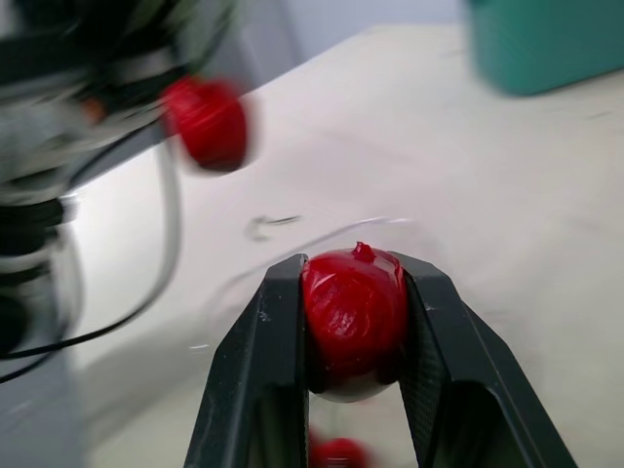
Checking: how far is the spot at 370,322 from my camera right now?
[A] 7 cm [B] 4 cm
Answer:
[A] 7 cm
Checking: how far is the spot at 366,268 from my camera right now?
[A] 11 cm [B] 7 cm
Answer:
[B] 7 cm
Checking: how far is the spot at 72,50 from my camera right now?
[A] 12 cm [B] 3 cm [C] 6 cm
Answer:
[A] 12 cm
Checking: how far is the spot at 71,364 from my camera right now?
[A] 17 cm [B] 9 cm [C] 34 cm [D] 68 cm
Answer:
[C] 34 cm
